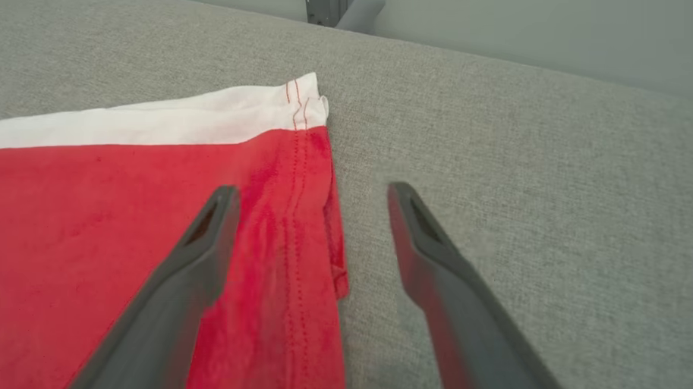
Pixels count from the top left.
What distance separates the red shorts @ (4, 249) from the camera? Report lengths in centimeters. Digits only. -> 14.8
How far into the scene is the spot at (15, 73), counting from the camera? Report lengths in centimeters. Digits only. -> 20.0
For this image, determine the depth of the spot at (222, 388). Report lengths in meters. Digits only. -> 0.123
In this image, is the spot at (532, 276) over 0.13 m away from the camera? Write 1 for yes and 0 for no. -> 1
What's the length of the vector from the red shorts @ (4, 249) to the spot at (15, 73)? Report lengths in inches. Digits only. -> 4.9
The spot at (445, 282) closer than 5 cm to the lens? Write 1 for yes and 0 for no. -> 0
